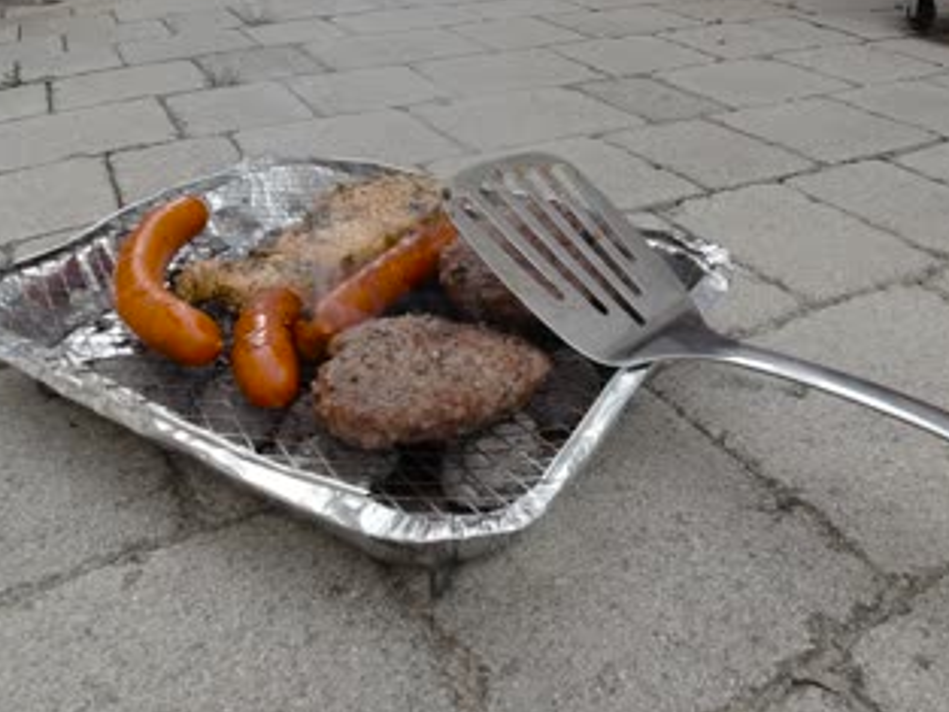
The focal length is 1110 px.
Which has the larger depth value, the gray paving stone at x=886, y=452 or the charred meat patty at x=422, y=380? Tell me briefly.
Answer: The gray paving stone.
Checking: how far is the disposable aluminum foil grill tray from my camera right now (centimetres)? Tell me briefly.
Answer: About 45.8 cm.
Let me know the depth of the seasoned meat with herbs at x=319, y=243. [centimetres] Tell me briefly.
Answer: Depth: 52.9 cm.
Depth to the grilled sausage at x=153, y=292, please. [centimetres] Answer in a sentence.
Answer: The depth is 47.9 cm.
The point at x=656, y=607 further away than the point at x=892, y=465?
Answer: No
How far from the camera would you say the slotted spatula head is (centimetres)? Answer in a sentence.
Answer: I'd say 49.2 cm.
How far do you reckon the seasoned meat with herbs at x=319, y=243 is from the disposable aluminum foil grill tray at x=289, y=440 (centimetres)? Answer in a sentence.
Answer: I get 11.4 cm.
